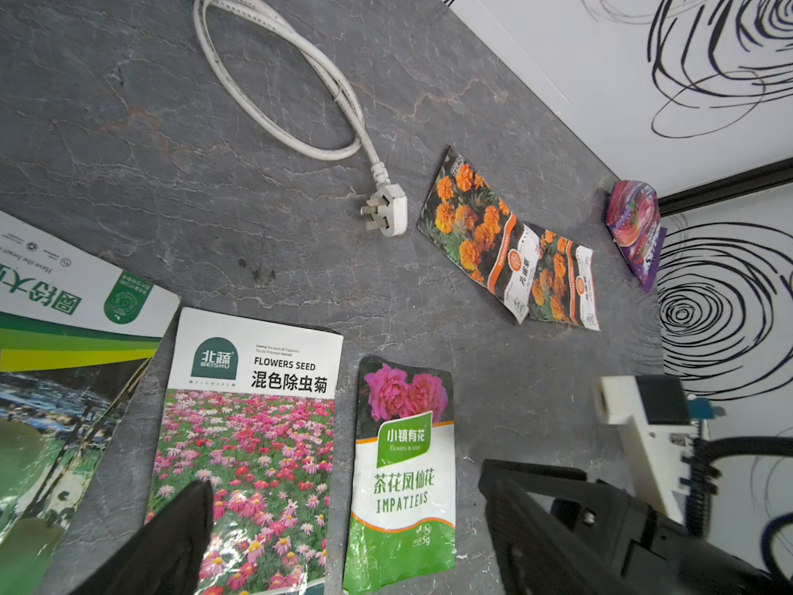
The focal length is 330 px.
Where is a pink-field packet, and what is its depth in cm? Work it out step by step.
Location: (247, 437)
Edge pixels: (157, 447), (333, 465)
Size in the image = √((333 - 157)² + (465 - 447)²) = 177 px
Physical size ≈ 10.9 cm
Distance from the camera = focal length × physical size / size in the image = 330 × 10.9 / 177 = 20.3 cm
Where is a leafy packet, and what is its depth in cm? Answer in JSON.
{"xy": [402, 480], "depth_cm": 25.6}
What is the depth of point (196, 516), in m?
0.09
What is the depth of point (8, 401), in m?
0.15
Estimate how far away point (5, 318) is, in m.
0.15
